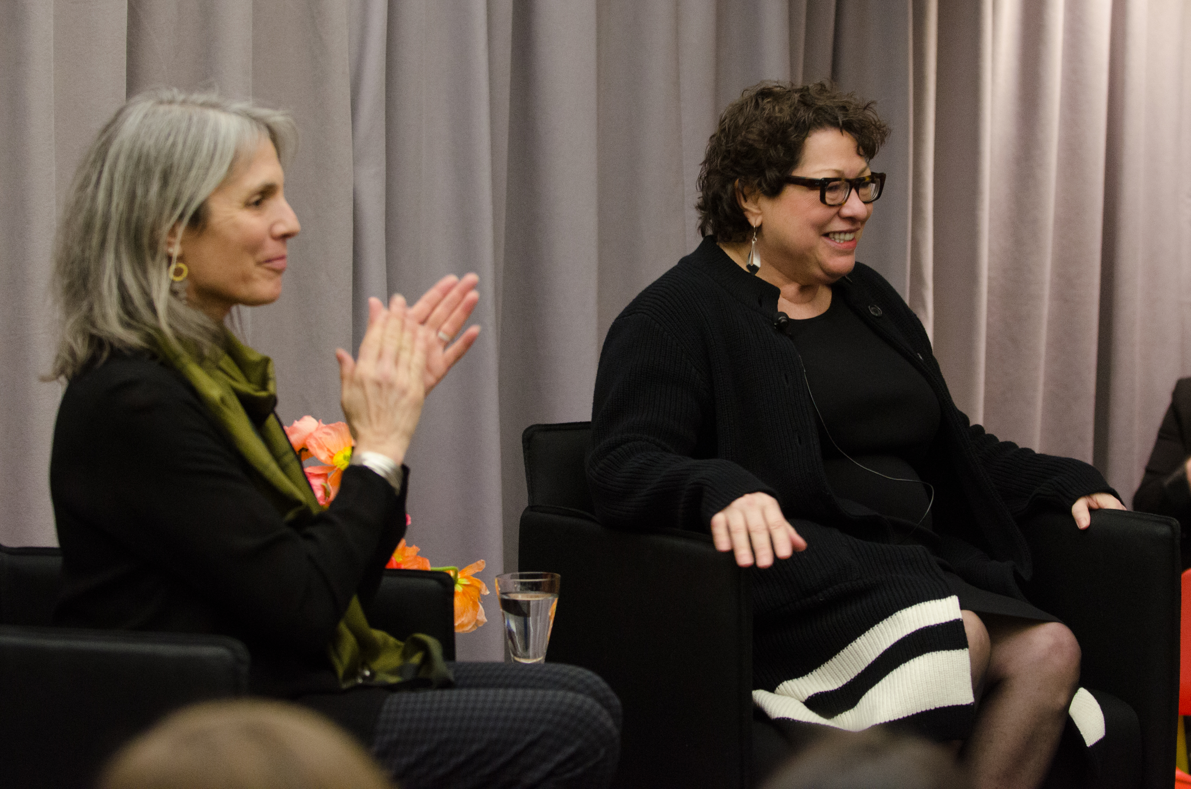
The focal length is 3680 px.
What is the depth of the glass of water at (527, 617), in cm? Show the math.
Edge pixels: (527, 571), (527, 663)
Actual size: about 11.3 cm
Size in pixels = 663 - 571 = 92 px
Distance = focal length * actual size / size in pixels = 3680 * 11.3 / 92 = 452.0 cm
